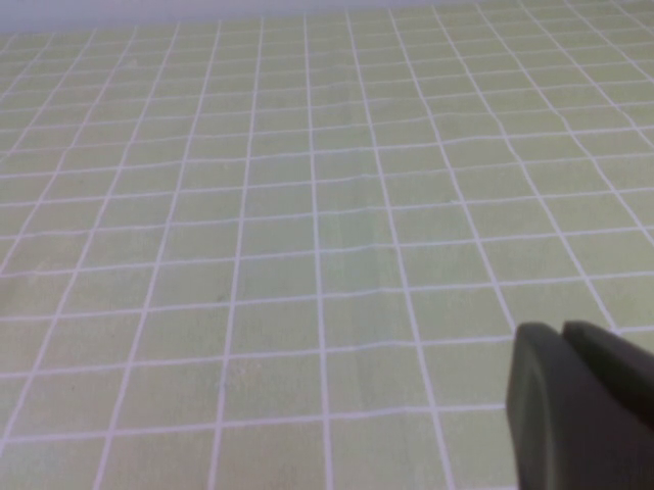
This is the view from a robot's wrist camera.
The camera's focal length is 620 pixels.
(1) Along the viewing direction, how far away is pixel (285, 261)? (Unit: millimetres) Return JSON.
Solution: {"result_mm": 374}
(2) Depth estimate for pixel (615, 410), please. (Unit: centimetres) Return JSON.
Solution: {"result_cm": 7.5}
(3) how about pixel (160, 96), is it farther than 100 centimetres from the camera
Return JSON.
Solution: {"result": false}
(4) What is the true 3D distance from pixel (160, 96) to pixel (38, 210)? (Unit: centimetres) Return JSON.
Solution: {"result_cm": 18.6}
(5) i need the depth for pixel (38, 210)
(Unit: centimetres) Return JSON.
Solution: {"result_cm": 43.7}
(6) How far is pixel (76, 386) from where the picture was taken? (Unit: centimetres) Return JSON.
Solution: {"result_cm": 30.9}
